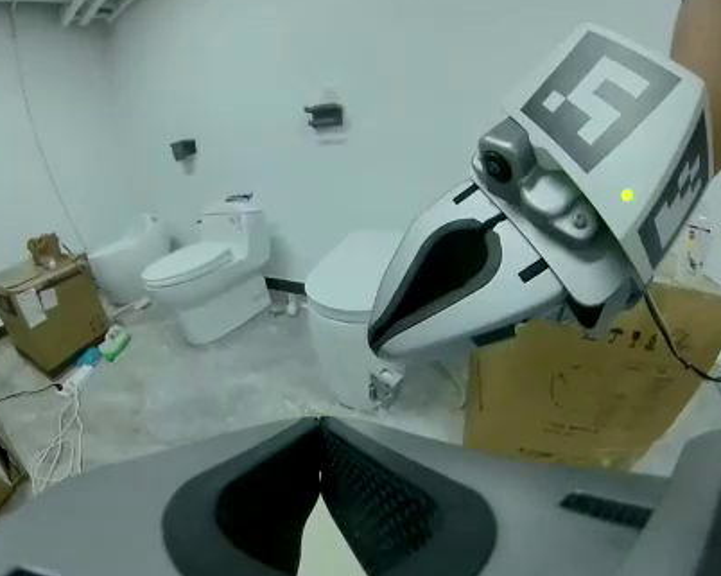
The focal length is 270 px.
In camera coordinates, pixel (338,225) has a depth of 1.634 metres.
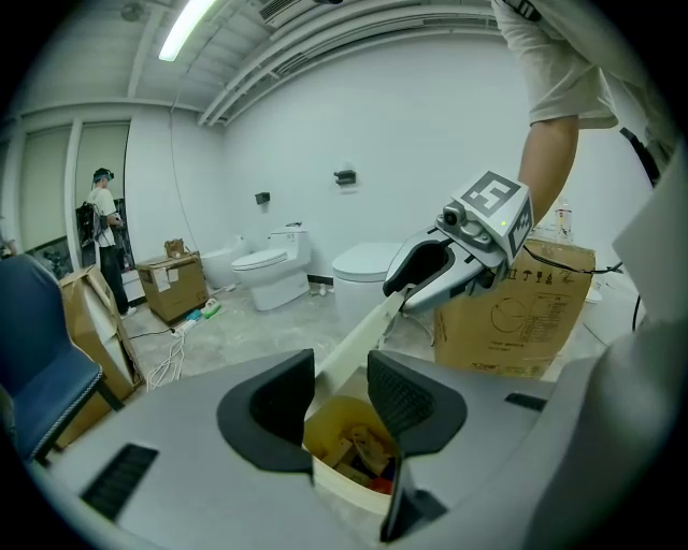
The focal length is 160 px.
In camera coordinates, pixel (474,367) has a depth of 0.563 metres.
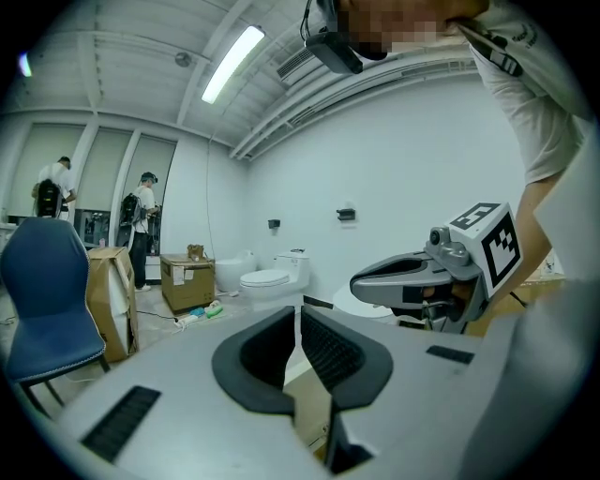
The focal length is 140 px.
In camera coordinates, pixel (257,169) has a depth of 2.835 metres.
